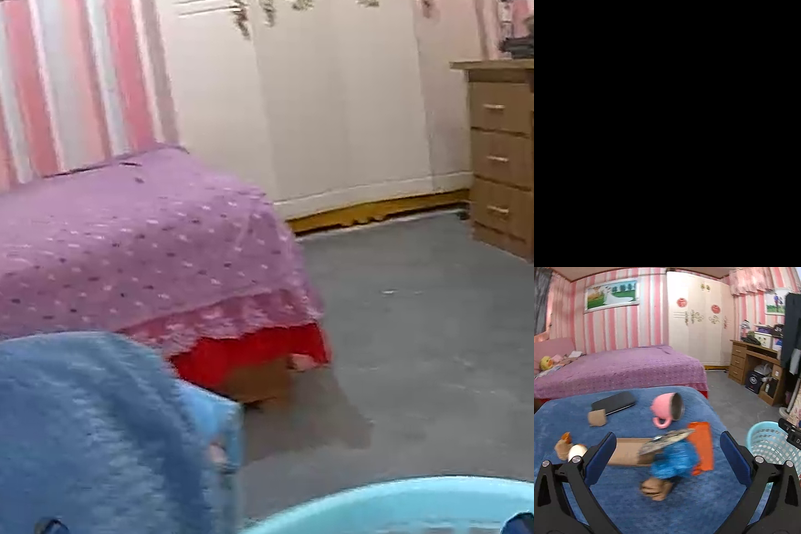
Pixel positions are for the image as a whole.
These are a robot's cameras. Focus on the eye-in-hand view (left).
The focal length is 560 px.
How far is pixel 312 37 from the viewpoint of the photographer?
2.415 m

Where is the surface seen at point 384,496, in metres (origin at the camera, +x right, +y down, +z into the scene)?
(0.056, 0.107, 0.247)

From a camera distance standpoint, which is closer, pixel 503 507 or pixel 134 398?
pixel 503 507

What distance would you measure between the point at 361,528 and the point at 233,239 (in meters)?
0.841

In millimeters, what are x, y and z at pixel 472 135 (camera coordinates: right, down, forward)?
(813, -551, 2126)

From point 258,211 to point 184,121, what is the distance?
1.422m

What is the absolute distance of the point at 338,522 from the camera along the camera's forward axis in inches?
9.64

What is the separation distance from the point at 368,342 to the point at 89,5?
231.6 centimetres

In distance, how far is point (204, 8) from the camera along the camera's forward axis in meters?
2.254

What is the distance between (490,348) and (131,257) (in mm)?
927

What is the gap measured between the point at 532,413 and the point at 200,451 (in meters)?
0.913

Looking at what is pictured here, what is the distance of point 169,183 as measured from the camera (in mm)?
1346

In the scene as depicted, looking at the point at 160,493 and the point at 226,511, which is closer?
the point at 160,493

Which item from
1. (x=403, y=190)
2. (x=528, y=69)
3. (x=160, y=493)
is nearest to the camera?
(x=160, y=493)

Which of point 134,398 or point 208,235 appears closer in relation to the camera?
point 134,398

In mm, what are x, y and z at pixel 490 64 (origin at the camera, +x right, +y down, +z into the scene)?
(795, -768, 1858)

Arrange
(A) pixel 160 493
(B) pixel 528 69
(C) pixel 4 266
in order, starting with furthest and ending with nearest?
1. (B) pixel 528 69
2. (C) pixel 4 266
3. (A) pixel 160 493

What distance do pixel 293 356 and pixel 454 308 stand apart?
70.9 centimetres

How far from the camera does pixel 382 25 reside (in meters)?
2.476

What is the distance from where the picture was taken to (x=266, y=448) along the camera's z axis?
1.123 m

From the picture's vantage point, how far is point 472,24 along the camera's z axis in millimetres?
2580

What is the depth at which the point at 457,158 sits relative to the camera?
2732 millimetres

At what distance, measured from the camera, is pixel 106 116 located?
2845 millimetres
